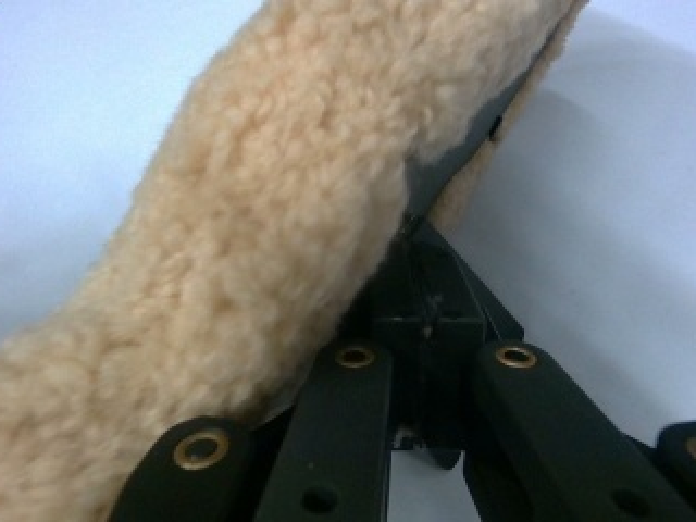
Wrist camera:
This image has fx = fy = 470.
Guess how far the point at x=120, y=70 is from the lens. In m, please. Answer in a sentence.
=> The depth of the point at x=120, y=70 is 0.276 m.
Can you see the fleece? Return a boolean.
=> true
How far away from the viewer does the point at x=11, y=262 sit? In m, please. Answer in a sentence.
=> The camera depth at the point at x=11, y=262 is 0.221 m.
